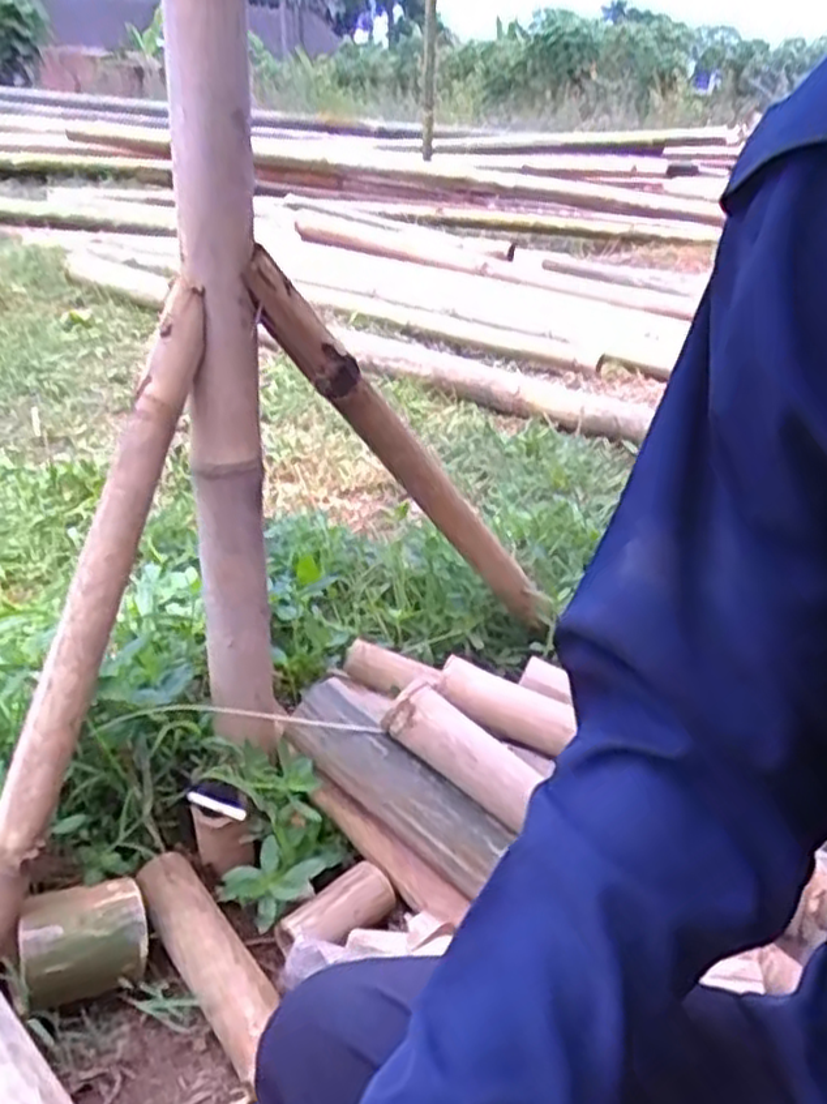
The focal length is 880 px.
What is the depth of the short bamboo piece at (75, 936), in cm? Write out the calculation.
Edge pixels: (83, 886), (83, 1000)
Physical size ≈ 8.9 cm
Size in pixels = 1000 − 886 = 114 px
Distance = focal length × physical size / size in pixels = 880 × 8.9 / 114 = 68.7 cm
